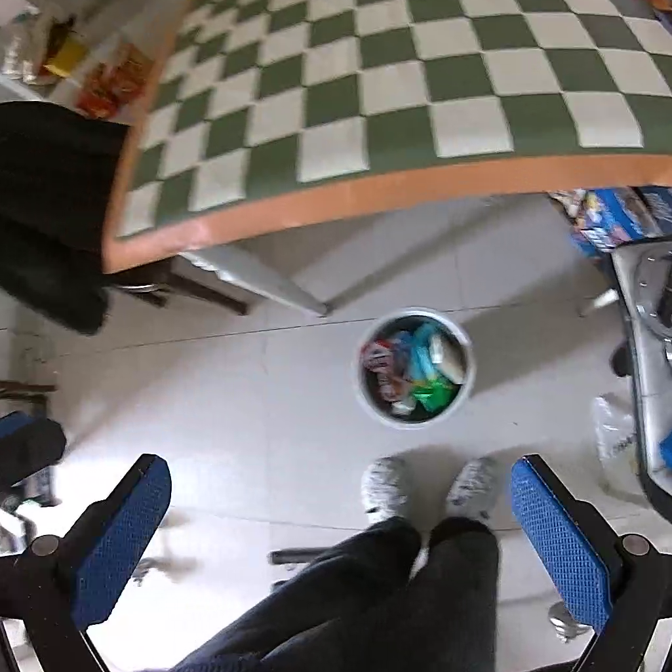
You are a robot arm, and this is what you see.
Q1. How far is the green-and-white checked cloth at 442,67 from where the picture was taken? Reply in plain English.
A1. The green-and-white checked cloth at 442,67 appears at a camera distance of 37.7 cm.

Q2. Find any wrappers. Give the pixel, then the depth in cm.
A2. 412,366, 84.9 cm

Q3. At which pixel can you see the black-draped chair, and how far away, in cm?
A3. 21,198, 74.9 cm

